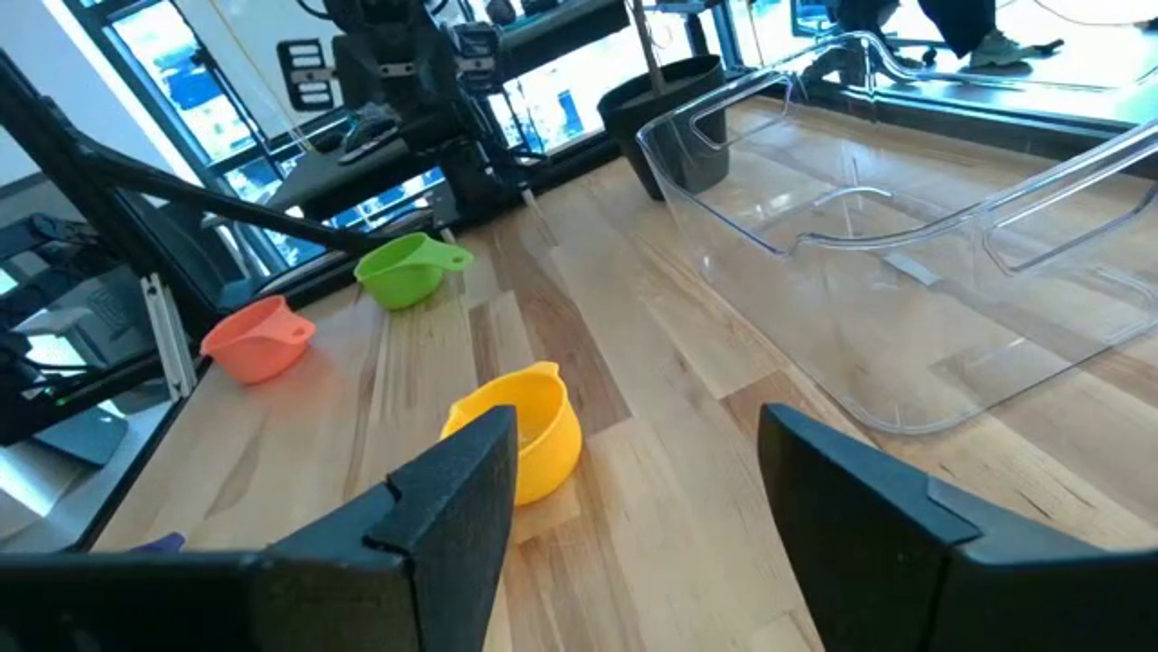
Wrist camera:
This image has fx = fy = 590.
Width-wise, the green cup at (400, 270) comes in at 95 millimetres.
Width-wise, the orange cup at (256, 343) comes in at 81 millimetres.
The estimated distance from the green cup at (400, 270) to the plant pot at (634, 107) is 259 millimetres.
